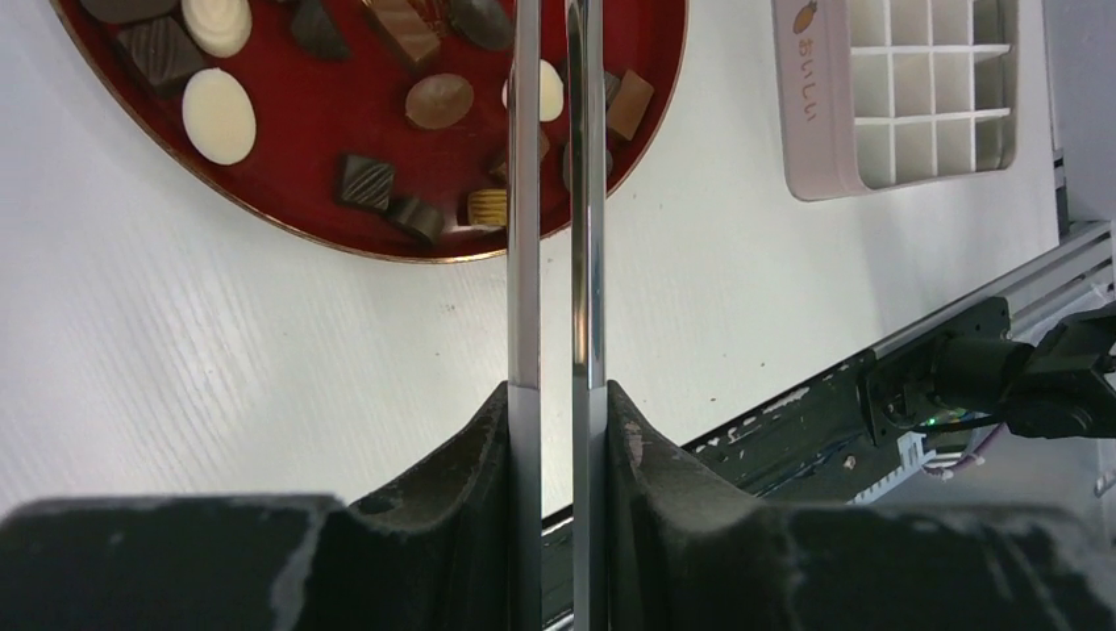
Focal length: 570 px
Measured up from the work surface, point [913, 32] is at 4.6 cm.
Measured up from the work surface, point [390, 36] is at 1.6 cm.
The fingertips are 17.8 cm off the work surface.
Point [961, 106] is 4.8 cm above the work surface.
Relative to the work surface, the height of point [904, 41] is 4.4 cm.
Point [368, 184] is 1.9 cm above the work surface.
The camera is 31.2 cm above the work surface.
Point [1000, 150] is 5.0 cm above the work surface.
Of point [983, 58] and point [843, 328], point [843, 328] is lower.
